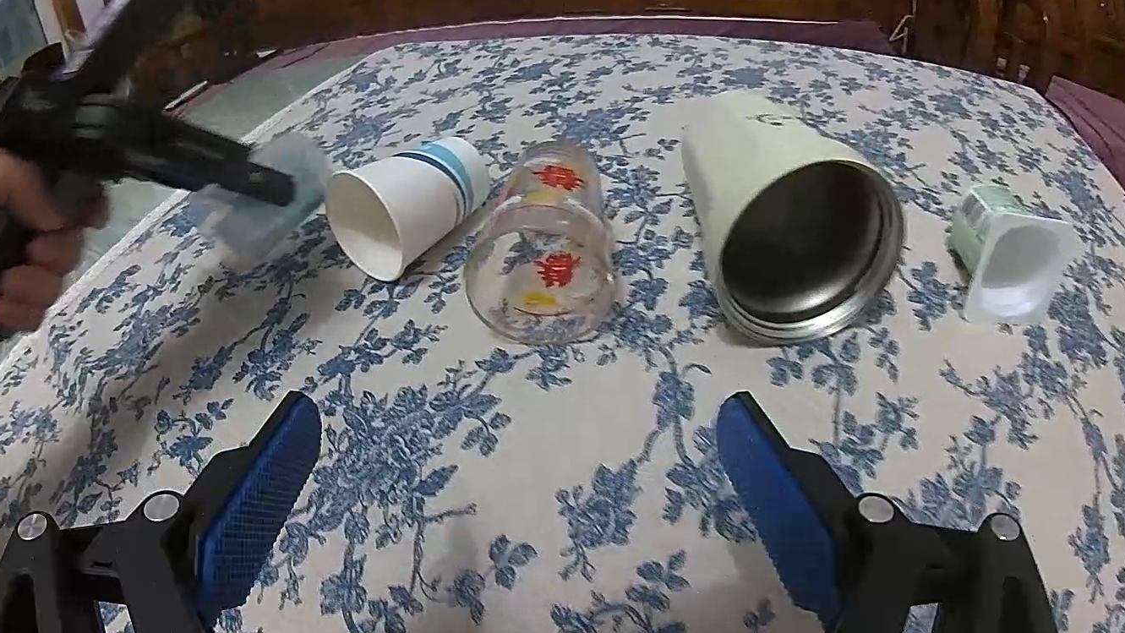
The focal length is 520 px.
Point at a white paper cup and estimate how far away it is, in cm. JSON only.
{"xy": [392, 209], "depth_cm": 26.4}
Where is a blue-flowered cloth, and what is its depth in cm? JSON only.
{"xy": [519, 575], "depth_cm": 15.9}
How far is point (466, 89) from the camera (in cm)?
54.9
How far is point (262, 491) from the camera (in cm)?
8.4
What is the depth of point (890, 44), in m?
0.81
